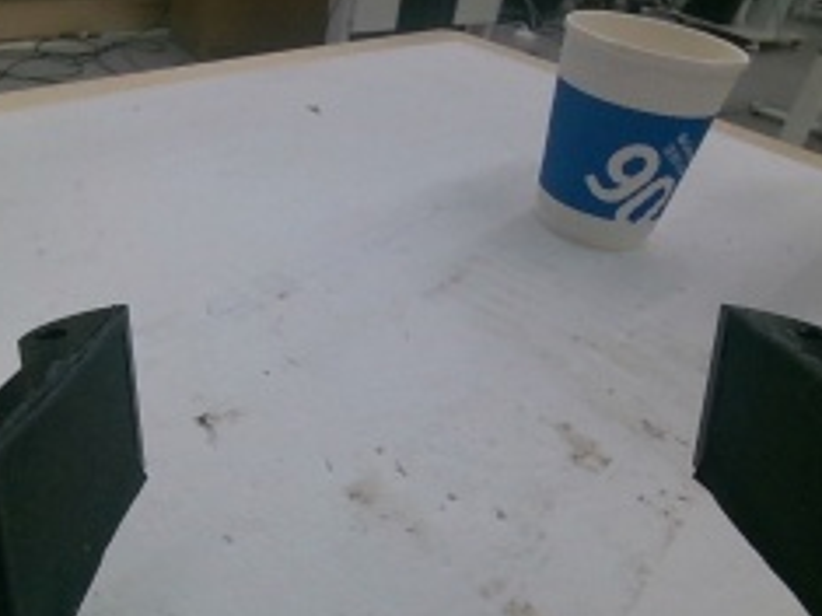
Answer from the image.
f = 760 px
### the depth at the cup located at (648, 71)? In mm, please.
306 mm

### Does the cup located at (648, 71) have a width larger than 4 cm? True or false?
True

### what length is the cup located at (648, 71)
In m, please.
0.110 m

